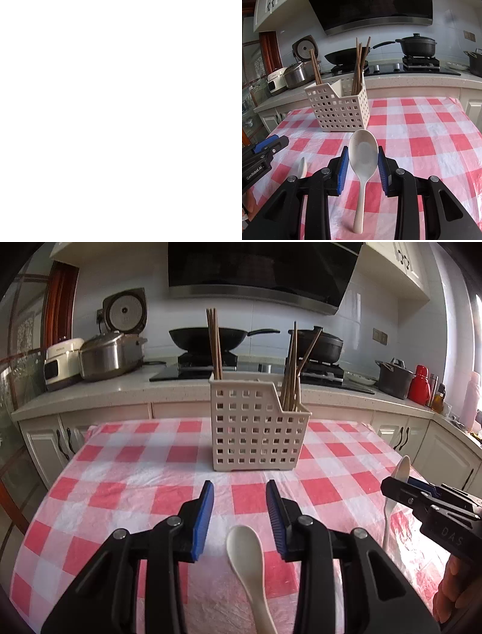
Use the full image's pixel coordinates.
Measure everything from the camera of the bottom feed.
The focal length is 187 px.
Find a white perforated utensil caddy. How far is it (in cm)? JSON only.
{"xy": [256, 429], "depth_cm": 26.9}
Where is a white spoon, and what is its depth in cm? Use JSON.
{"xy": [245, 556], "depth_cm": 16.7}
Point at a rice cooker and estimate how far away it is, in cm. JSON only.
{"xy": [108, 353], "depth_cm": 51.6}
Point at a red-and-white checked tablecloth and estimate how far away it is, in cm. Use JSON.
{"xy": [126, 489], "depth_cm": 24.2}
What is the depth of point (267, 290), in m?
0.69
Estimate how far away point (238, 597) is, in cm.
13.1
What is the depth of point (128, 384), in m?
0.46
